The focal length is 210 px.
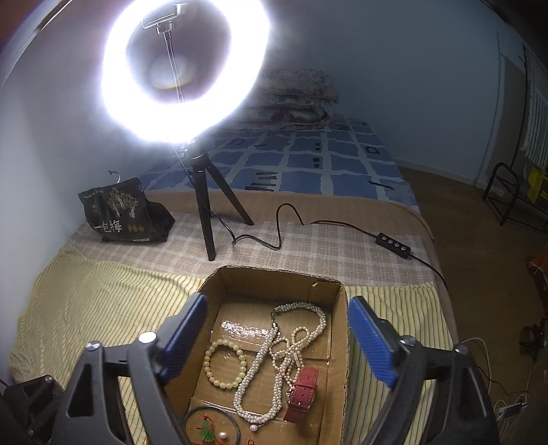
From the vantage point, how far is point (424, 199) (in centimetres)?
105.5

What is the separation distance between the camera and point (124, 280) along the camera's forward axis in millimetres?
328

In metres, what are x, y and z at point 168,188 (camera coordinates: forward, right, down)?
(0.604, -0.343, -0.160)

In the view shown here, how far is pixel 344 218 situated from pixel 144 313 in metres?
0.419

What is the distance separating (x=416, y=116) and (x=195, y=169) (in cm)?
158.7

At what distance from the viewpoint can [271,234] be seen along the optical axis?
1.319 feet

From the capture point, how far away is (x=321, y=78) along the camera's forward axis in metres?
0.748

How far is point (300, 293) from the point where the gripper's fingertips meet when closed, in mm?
147

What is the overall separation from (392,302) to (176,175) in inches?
28.89

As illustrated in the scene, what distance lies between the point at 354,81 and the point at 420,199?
88.9cm

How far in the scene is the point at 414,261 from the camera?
1.067 ft

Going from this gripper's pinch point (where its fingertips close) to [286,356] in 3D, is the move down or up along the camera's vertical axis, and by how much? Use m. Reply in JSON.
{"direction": "down", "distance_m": 0.106}

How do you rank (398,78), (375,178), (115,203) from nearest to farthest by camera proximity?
(115,203)
(375,178)
(398,78)

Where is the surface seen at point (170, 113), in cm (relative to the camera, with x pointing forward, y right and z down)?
(23.9, -15.3, -18.1)

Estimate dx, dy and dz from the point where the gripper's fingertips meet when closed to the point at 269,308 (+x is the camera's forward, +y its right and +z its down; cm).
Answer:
(15.1, -1.0, 6.1)

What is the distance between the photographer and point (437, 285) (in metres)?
0.283

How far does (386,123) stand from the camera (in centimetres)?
119.9

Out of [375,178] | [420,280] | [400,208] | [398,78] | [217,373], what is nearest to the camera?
[217,373]

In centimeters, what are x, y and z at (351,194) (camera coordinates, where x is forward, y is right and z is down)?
(51.1, 19.6, -11.2)

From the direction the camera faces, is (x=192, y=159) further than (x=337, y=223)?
No

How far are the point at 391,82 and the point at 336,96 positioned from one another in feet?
2.182

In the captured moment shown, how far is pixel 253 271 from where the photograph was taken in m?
0.261

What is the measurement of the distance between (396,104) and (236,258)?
151.7 cm

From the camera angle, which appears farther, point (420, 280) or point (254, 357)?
point (420, 280)

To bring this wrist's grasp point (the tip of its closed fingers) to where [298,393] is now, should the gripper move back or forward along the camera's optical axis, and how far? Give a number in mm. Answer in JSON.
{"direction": "forward", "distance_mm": 25}

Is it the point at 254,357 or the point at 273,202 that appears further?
the point at 273,202

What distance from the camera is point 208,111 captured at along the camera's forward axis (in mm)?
234
